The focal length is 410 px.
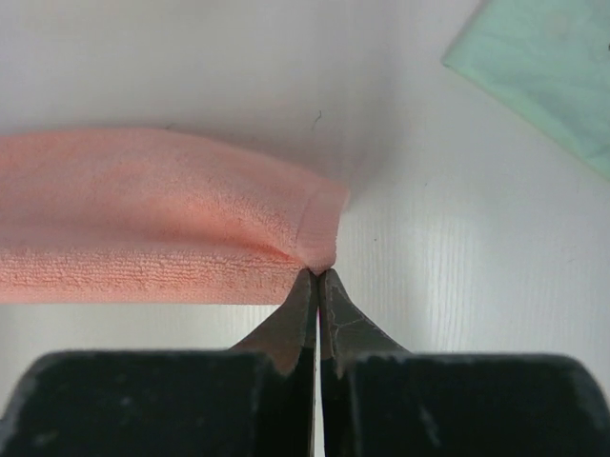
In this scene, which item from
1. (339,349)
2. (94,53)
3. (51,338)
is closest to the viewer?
(339,349)

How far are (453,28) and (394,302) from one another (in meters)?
0.227

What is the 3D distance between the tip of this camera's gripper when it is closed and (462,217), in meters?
0.220

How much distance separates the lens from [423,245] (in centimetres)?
33.9

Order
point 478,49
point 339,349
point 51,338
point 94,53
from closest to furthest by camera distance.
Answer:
1. point 339,349
2. point 478,49
3. point 94,53
4. point 51,338

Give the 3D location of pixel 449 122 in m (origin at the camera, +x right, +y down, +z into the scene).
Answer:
(0.116, -0.085, 0.325)

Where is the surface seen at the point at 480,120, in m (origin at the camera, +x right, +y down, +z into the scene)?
(0.140, -0.086, 0.320)

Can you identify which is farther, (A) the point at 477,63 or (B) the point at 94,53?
(B) the point at 94,53

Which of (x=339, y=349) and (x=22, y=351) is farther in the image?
(x=22, y=351)

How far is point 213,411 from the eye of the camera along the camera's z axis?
0.103 feet

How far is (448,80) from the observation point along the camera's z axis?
323 millimetres

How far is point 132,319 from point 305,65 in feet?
0.948

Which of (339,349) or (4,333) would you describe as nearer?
(339,349)

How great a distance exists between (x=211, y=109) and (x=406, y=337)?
26.3 centimetres

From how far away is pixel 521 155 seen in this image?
315 mm

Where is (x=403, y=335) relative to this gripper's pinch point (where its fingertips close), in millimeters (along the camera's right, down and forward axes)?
(80, 75, 200)

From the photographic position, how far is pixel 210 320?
1.279 feet

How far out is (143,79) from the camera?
0.383 meters

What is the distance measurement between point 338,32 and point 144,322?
320 millimetres

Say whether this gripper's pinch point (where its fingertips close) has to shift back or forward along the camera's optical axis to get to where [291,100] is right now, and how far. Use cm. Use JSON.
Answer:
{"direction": "forward", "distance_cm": 20.4}

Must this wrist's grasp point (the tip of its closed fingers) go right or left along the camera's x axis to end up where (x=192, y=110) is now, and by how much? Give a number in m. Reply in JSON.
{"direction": "left", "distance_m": 0.106}

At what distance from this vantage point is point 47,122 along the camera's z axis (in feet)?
1.345

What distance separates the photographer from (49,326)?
17.02 inches

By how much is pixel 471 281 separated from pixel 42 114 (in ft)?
1.407

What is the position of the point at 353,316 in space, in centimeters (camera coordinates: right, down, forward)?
(1.1, 2.1, 9.6)

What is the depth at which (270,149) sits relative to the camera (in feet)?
1.186

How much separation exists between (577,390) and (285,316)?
0.071 m
